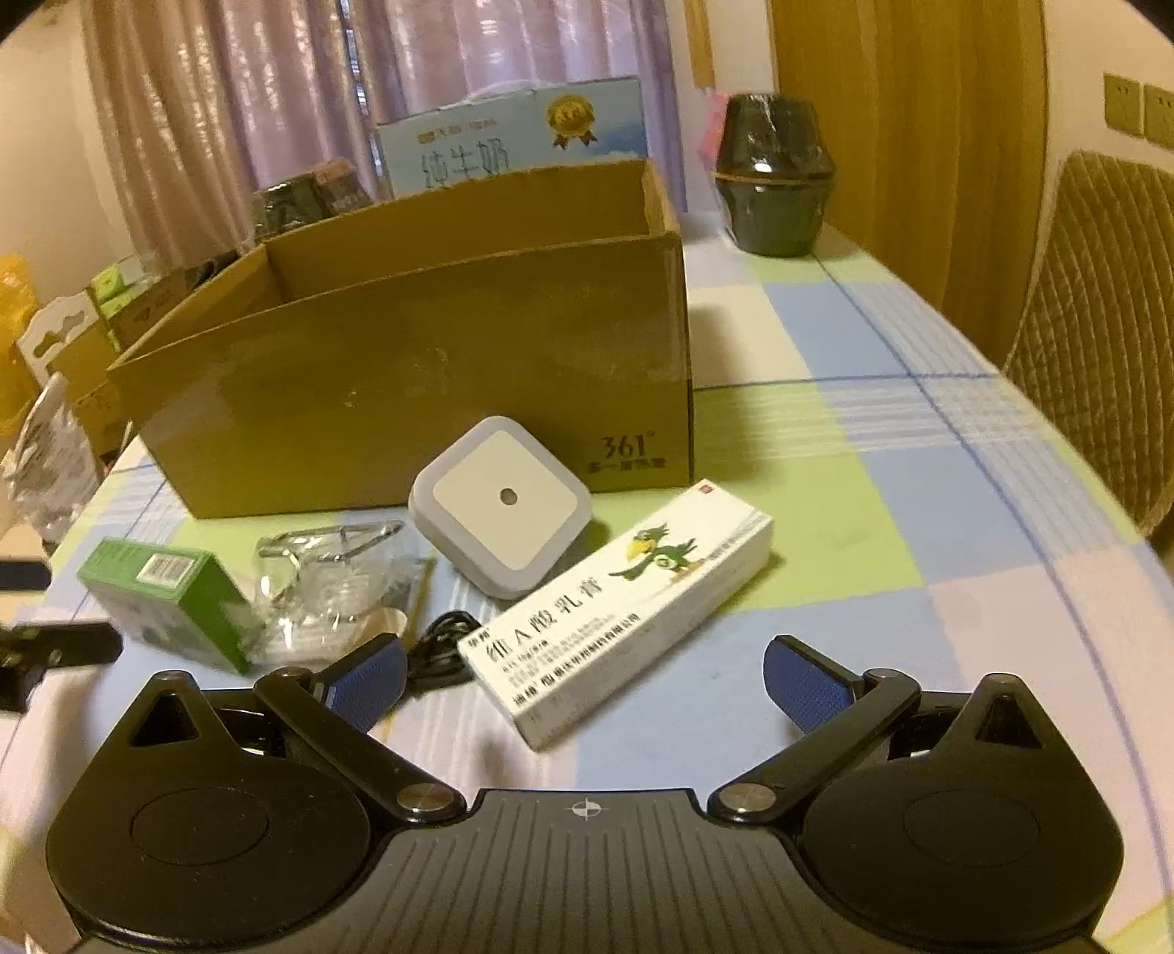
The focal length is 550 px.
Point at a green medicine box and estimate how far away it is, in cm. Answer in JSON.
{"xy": [172, 595], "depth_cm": 18.1}
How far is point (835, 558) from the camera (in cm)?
22.4
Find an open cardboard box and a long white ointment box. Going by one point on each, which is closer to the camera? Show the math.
Open cardboard box: at (412, 382), depth ~ 23.3 cm
Long white ointment box: at (624, 609), depth ~ 18.8 cm
Comparison: 18.8 < 23.3
Closer: long white ointment box
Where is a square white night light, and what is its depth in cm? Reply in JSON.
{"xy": [503, 505], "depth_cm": 22.3}
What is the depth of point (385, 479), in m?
0.277
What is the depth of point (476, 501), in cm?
21.8
